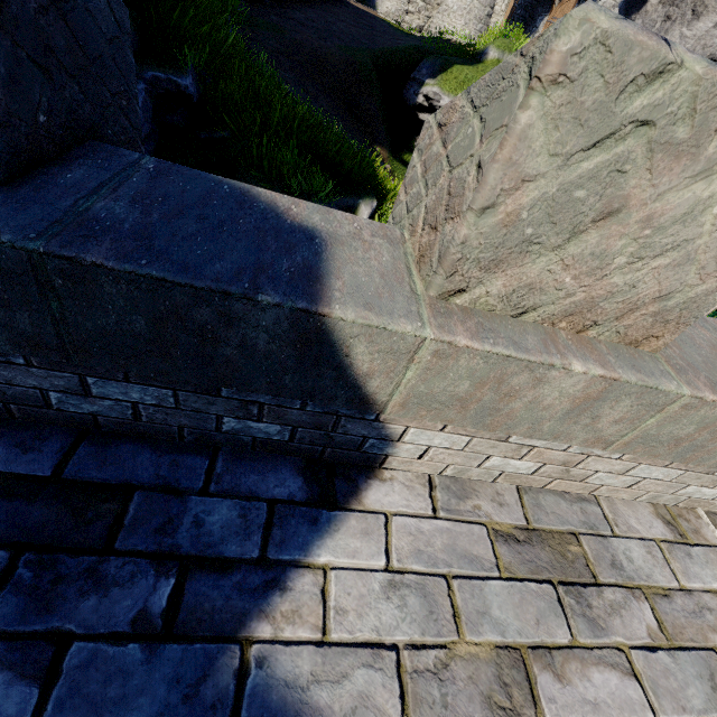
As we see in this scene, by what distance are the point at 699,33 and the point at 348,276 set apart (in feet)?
137

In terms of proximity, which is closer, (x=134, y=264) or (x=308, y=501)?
(x=134, y=264)

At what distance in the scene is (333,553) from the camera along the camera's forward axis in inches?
68.3

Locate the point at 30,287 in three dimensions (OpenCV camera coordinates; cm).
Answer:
(-110, -24, 121)

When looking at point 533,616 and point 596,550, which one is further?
point 596,550

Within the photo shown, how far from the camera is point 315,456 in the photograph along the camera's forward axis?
2.05 meters

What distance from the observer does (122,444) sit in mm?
1801

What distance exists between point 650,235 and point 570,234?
32 centimetres

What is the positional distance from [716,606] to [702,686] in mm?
591

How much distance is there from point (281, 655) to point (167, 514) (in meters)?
0.77

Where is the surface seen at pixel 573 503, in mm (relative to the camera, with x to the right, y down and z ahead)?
(1422, 962, 2377)

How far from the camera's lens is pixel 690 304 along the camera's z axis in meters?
1.67

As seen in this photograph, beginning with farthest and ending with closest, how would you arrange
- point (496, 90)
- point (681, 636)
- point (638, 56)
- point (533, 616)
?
1. point (681, 636)
2. point (533, 616)
3. point (496, 90)
4. point (638, 56)

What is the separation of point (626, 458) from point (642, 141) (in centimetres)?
176

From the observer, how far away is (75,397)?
1631mm

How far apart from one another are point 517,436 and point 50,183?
2.37m

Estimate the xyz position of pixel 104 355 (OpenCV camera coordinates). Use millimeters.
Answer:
(-1019, -11, 1439)

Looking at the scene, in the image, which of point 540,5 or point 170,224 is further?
point 540,5

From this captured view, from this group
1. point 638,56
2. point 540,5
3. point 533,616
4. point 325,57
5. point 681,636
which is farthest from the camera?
point 540,5

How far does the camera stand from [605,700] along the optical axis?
1.66 m

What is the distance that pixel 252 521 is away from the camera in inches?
68.0

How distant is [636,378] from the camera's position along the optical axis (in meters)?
1.65

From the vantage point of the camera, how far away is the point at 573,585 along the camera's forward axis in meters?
1.99
